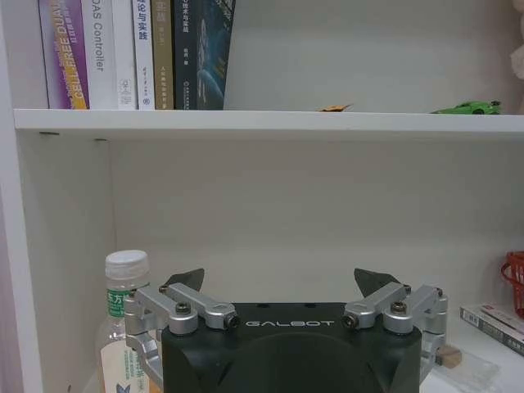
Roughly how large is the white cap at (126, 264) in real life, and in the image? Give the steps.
Real size: about 3.9 cm
Edge pixels: (106, 264), (148, 264)
Apparent size = 148 - 106 = 42 px
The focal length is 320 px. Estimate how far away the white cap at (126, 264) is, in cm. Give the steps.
Distance = focal length * real size / apparent size = 320 * 3.9 / 42 = 29.7 cm
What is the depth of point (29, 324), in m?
0.32
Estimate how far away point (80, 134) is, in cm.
37.1
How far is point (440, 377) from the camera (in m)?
0.44
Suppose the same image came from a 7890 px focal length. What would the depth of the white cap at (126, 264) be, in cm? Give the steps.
Distance = focal length * real size / apparent size = 7890 * 3.9 / 42 = 732.6 cm
